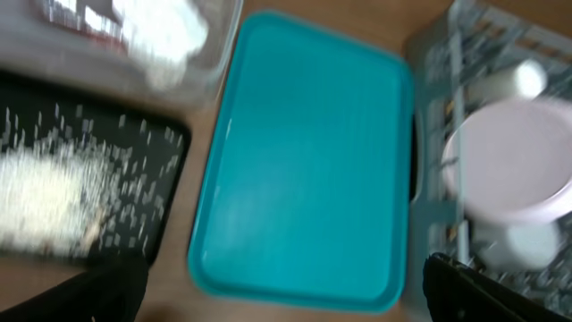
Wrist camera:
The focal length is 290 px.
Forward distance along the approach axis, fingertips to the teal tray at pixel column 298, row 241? Roughly 0.240 metres.
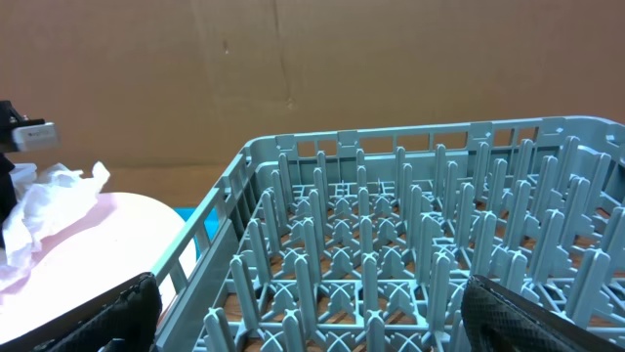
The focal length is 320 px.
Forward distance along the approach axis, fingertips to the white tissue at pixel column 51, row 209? Roughly 0.205 metres.
